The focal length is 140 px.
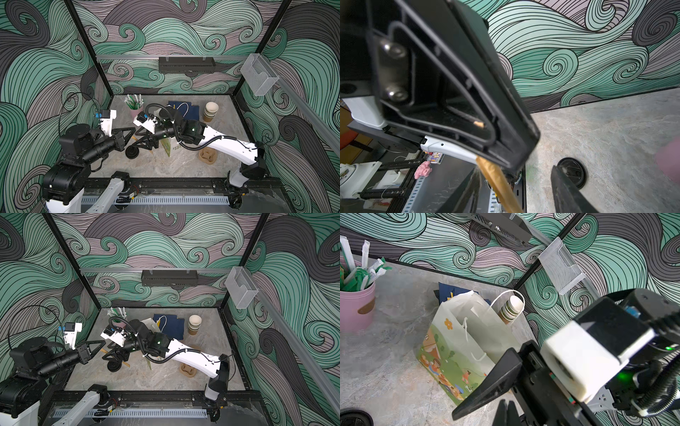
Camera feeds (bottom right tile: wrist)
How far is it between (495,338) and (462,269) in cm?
55.9

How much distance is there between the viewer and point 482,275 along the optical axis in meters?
0.93

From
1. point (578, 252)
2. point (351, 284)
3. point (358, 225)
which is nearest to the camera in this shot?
point (351, 284)

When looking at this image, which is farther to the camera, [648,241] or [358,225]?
[648,241]

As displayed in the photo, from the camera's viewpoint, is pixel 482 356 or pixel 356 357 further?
pixel 356 357

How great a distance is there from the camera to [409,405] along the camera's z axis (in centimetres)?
38.1

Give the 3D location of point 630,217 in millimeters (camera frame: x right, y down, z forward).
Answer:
(554, -438, 694)

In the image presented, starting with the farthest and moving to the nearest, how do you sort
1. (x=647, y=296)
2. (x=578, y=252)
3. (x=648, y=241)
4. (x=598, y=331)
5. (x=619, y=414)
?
1. (x=578, y=252)
2. (x=619, y=414)
3. (x=648, y=241)
4. (x=647, y=296)
5. (x=598, y=331)

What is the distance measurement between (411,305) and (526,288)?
30.29 inches

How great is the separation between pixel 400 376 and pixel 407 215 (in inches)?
21.08

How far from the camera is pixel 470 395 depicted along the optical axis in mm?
131

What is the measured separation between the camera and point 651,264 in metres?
0.64

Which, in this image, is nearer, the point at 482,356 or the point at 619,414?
the point at 482,356

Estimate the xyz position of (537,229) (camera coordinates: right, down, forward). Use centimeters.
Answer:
(15.3, -46.5, 81.6)

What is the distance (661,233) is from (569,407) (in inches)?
33.97

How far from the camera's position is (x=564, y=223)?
2.820 ft

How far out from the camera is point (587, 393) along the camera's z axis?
72 mm

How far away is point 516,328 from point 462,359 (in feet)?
1.82

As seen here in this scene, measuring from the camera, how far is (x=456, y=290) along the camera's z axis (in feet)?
2.04

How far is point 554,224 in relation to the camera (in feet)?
2.75

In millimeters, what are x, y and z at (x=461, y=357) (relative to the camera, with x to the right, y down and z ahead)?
(-121, 88, 341)

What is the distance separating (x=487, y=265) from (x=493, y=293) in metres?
0.16

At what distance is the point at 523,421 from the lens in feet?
0.60
